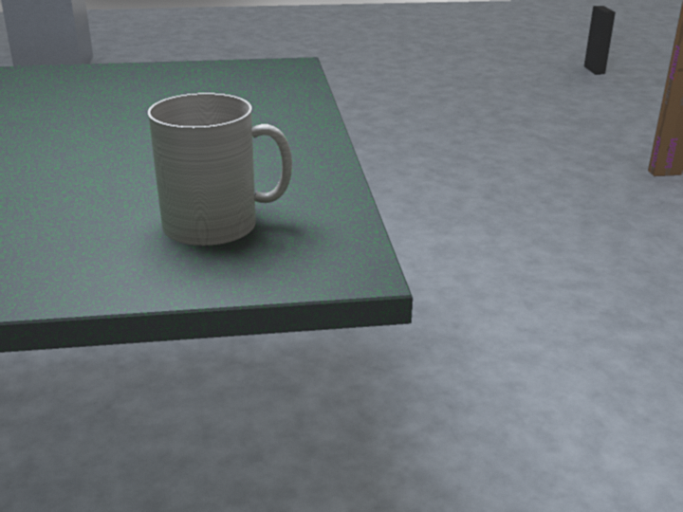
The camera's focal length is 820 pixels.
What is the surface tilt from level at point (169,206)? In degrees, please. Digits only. 89
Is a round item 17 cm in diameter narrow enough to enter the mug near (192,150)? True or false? False.
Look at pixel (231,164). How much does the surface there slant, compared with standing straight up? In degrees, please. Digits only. 0
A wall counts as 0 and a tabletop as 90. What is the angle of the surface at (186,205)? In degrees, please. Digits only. 1
